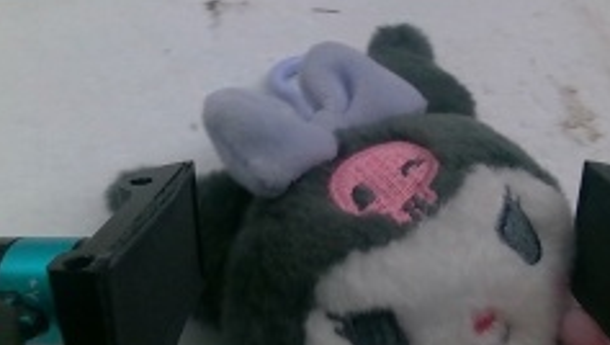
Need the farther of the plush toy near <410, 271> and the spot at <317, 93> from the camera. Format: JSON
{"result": "spot at <317, 93>"}
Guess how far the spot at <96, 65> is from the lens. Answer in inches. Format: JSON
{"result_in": 6.2}
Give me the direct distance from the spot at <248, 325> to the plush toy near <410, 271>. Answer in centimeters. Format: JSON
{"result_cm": 2.9}
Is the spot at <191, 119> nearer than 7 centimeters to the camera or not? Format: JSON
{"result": false}
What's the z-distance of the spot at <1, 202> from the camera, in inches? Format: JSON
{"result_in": 5.3}
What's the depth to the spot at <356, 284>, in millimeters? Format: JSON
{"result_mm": 86}
